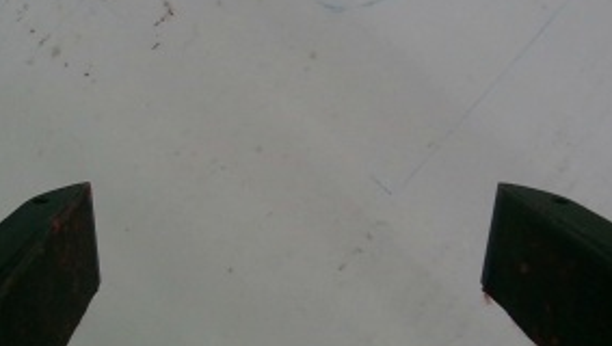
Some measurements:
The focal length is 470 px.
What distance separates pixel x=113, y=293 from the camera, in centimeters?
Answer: Its depth is about 23.6 cm.
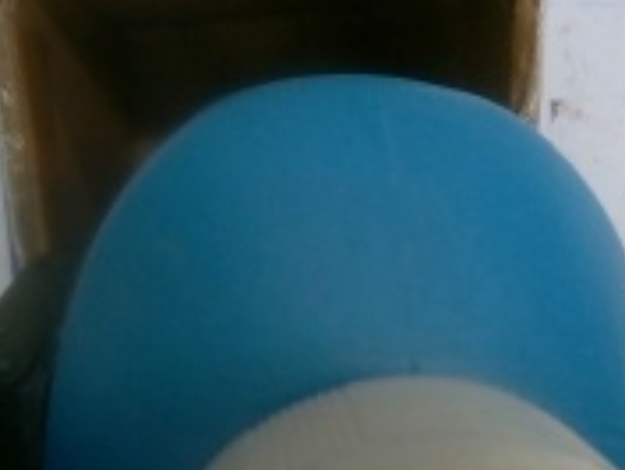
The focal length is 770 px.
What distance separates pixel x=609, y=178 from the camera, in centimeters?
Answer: Its depth is about 32.8 cm.
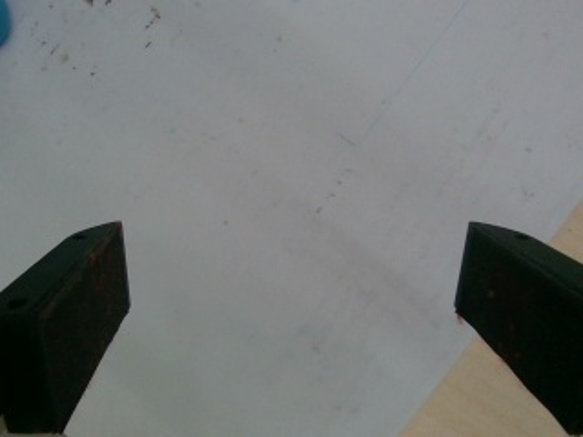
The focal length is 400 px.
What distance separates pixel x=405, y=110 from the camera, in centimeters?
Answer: Its depth is about 25.1 cm.
